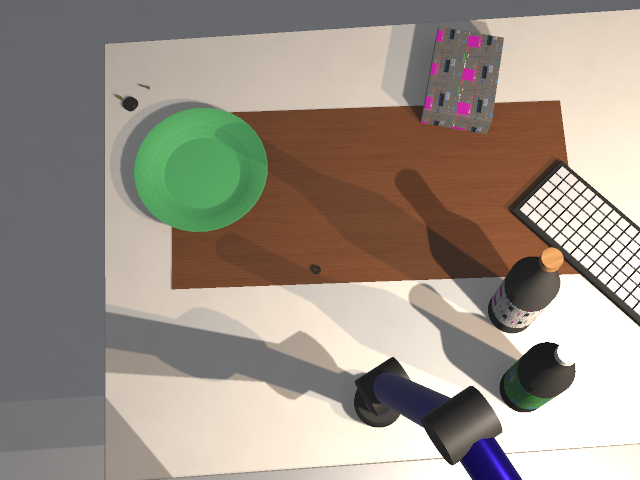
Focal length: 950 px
<question>Quick one: the plate at (200, 169) nearer the lens than the bottle at (539, 376)? (Y/N)</question>
<answer>N</answer>
<question>Depth of the surface at (551, 235) from the viewer? (in m)</question>
<answer>1.59 meters</answer>
<question>the depth at the surface at (610, 256)? (in m)</question>
<answer>1.58 meters</answer>
<question>Which lies at a shorter distance from the camera: the surface at (522, 458) or the surface at (625, 260)?</question>
<answer>the surface at (625, 260)</answer>
<question>How far are the box at (462, 80) and the surface at (551, 235) from each other? (in m)</question>
<answer>0.31 meters</answer>
<question>What depth would a depth sensor at the camera report for the box at (462, 80)? (in m)</question>
<answer>1.64 meters</answer>
